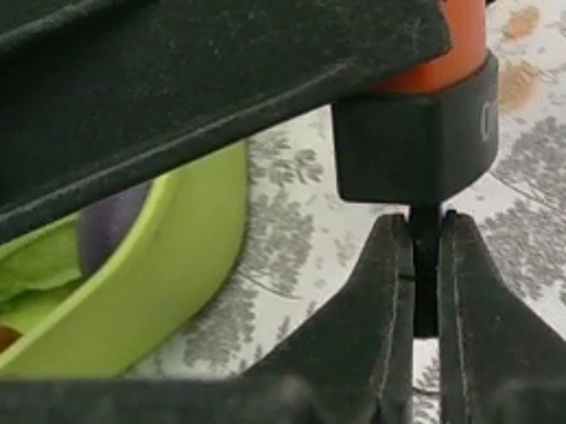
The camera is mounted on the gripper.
Operator: Give the depth of the spot at pixel (x=425, y=101) relative to the camera. Give it in centimetres. Answer in JSON.
Robot: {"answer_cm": 11.6}
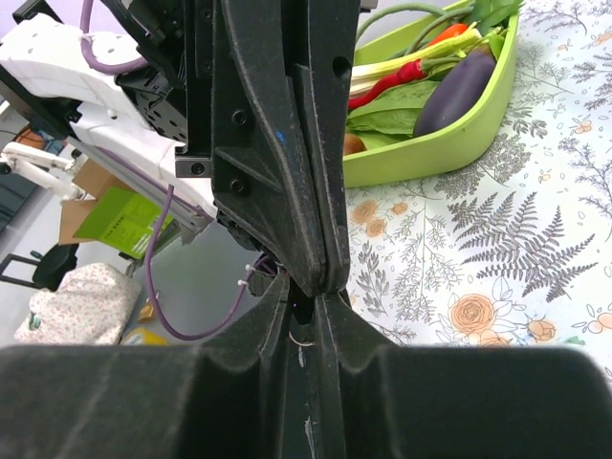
Operator: Give the depth of the spot at pixel (x=531, y=270) relative to the camera. Give it in centimetres. Answer in JSON.
Robot: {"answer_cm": 32.9}
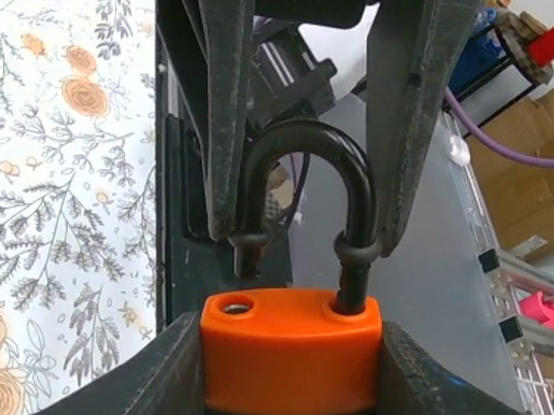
Operator: Give the depth of the spot at pixel (x=545, y=402) relative to the camera. Give it in centimetres. Answer in JSON.
Robot: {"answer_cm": 74.0}
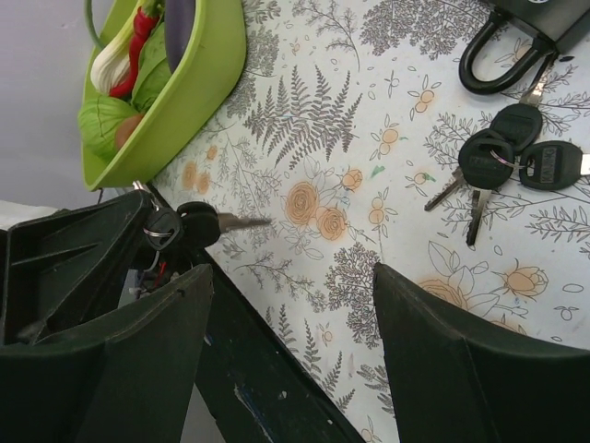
Operator: Give the depth of the spot at pixel (x=175, y=26) relative to the camera. Give it in centimetres. Answer in JSON.
Robot: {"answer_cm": 37.9}
